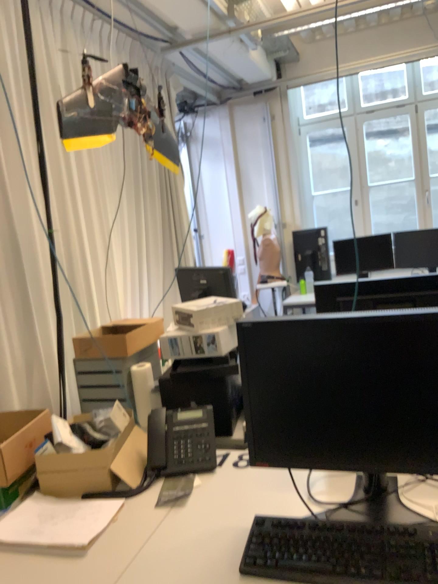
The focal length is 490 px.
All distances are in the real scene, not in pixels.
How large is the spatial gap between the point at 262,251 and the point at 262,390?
386cm

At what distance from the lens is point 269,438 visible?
119 cm

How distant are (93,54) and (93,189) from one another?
0.73 m

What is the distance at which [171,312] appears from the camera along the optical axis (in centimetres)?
200

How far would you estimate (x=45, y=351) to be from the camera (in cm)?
232

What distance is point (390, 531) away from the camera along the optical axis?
1072 mm

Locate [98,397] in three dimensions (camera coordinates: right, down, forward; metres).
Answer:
(-0.54, 0.47, 2.17)

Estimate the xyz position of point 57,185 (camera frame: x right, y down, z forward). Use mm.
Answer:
(-901, -584, 2719)

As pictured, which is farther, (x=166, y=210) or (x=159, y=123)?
(x=166, y=210)

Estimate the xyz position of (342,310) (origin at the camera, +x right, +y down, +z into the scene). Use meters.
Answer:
(0.45, 0.07, 1.82)

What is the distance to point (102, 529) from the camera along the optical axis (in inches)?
49.6

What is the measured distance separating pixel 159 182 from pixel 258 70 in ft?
5.62

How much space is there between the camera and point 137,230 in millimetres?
3482

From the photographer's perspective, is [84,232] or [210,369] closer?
[210,369]

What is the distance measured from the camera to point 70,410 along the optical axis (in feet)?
7.09

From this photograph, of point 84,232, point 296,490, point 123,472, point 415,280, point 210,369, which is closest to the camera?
point 296,490

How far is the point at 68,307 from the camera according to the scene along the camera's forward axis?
2629 millimetres

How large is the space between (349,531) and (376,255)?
4.06 meters

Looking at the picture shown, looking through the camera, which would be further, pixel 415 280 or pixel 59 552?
pixel 415 280

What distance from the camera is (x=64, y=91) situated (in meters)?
2.43

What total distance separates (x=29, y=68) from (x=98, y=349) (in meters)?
1.37

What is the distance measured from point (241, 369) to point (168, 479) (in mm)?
525

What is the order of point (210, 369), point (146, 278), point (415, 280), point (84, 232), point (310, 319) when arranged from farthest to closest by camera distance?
point (146, 278)
point (84, 232)
point (210, 369)
point (415, 280)
point (310, 319)
